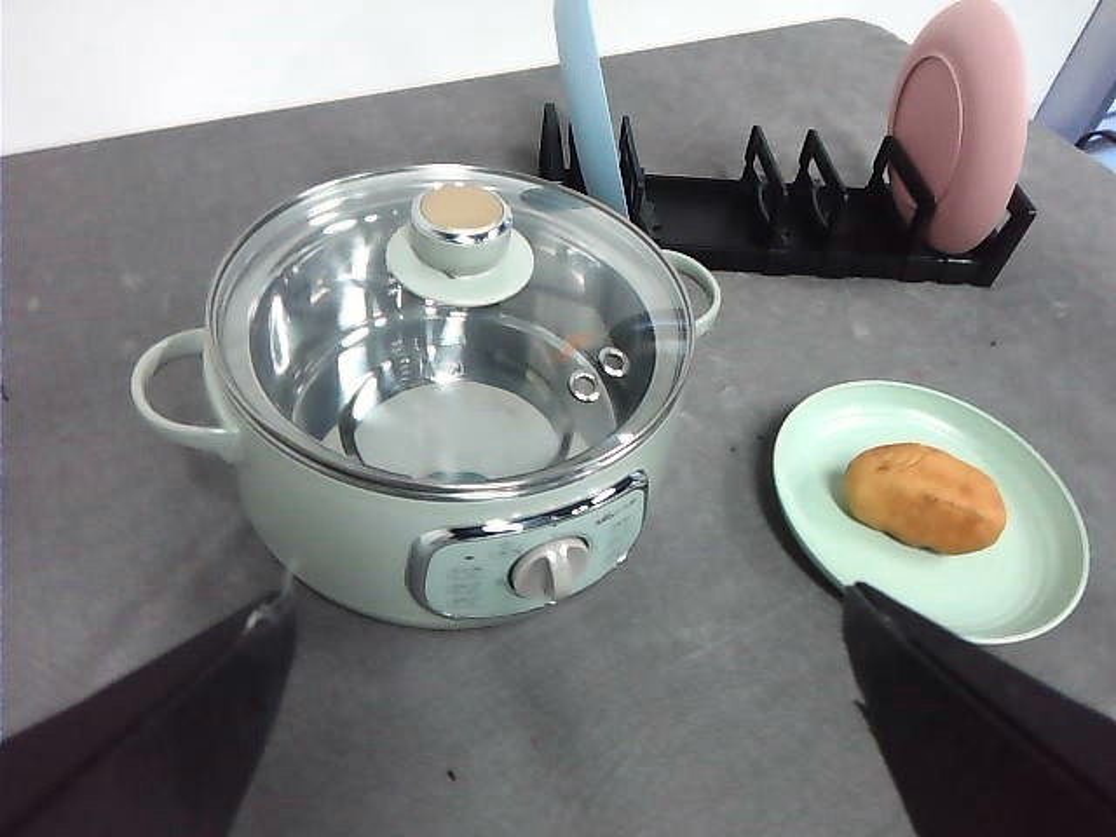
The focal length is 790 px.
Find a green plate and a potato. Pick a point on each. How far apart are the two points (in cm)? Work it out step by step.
Green plate: pixel (1008, 592), depth ≈ 49.7 cm
Potato: pixel (909, 489), depth ≈ 48.5 cm
Offset in the image plane ≈ 9.3 cm
Depth offset = 49.7 - 48.5 = 1.2 cm
Total distance = √(offset in the image plane² + depth offset²) = √(9.3² + 1.2²) = 9.4 cm
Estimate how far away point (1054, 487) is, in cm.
54.2
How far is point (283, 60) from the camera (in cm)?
74.6
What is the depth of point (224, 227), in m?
0.65
